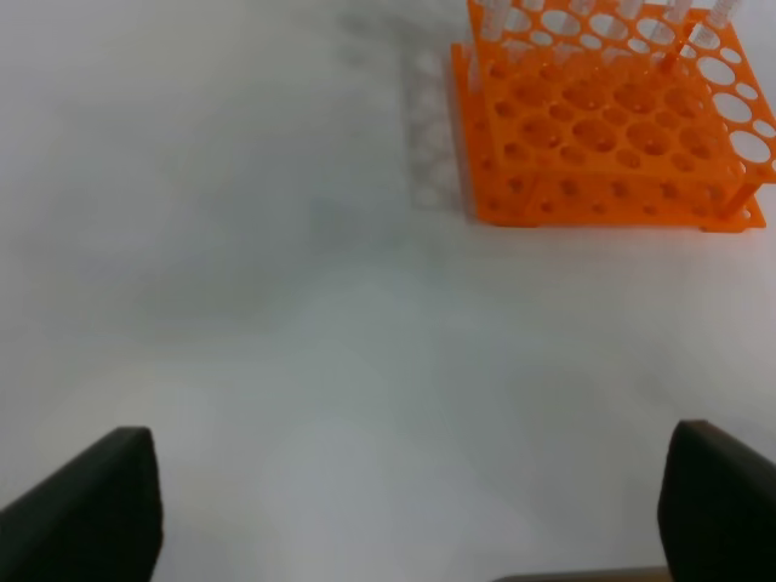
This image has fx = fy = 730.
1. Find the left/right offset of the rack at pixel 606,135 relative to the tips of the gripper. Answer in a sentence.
To line the gripper up with the rack at pixel 606,135, it needs to move 136 millimeters to the right.
